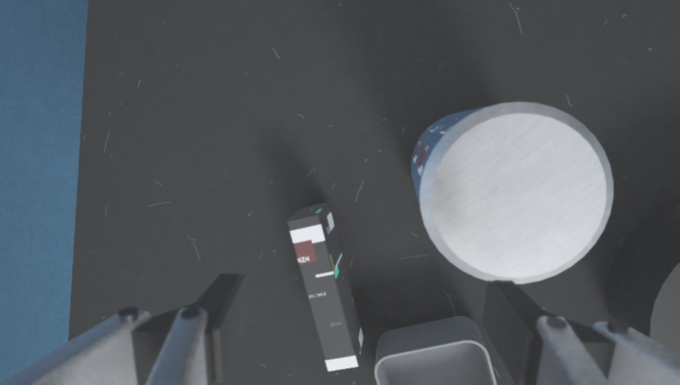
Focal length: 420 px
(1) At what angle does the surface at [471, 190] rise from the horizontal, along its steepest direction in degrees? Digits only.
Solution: 0
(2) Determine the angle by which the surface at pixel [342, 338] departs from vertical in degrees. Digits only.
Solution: 90
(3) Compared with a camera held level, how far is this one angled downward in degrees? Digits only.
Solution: 78
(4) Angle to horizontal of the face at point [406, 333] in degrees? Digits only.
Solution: 90
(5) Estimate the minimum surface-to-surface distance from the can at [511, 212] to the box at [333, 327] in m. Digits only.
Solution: 0.057
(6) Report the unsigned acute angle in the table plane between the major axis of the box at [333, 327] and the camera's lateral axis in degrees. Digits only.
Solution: 76
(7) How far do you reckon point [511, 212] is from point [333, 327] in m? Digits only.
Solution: 0.145
